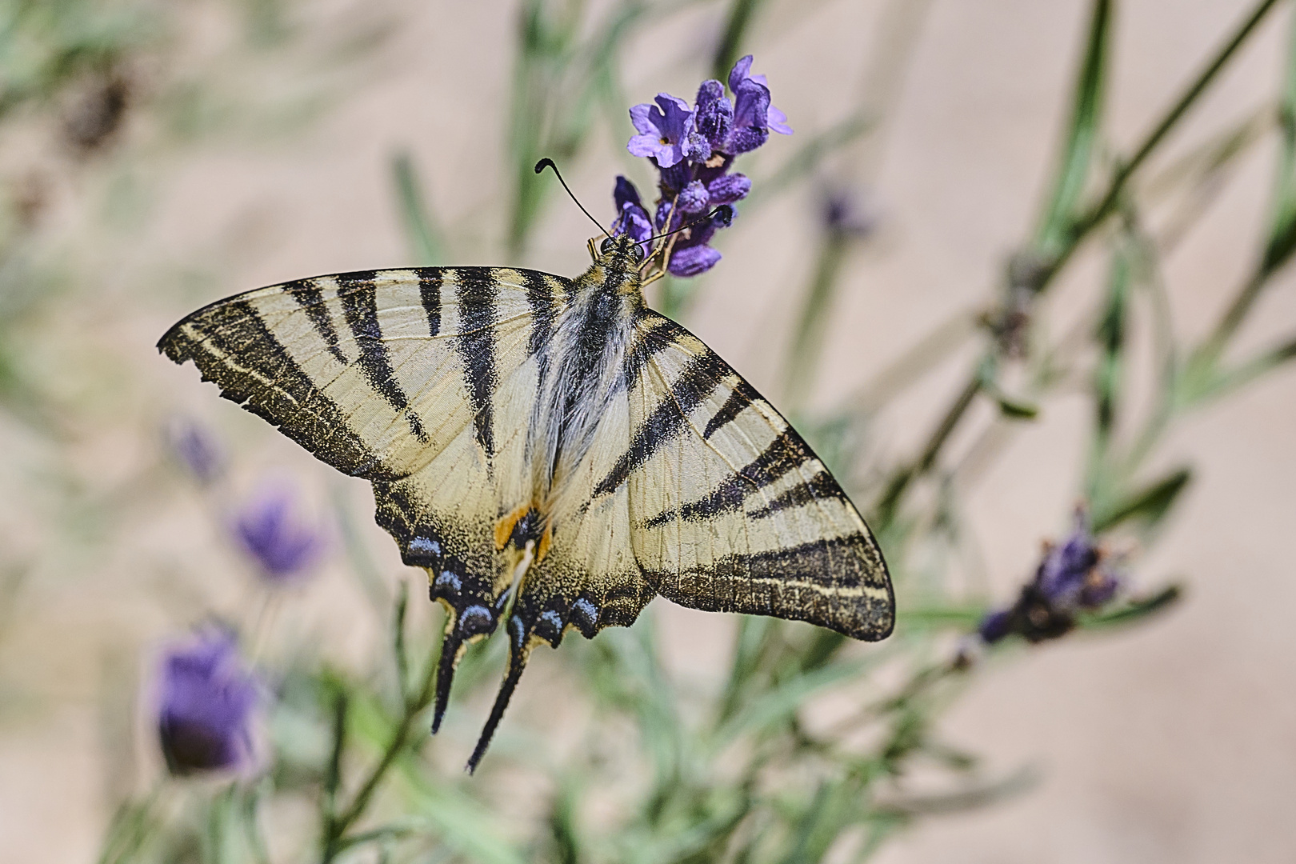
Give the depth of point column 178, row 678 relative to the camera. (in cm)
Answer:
approx. 18.2 centimetres
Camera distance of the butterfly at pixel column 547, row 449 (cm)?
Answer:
approx. 16.0 centimetres
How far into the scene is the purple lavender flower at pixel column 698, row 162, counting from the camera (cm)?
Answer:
approx. 14.4 centimetres
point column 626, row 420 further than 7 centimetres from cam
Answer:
yes
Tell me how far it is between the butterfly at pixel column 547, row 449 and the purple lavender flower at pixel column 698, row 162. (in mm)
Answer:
approx. 33 millimetres
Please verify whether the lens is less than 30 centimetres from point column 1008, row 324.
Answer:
yes
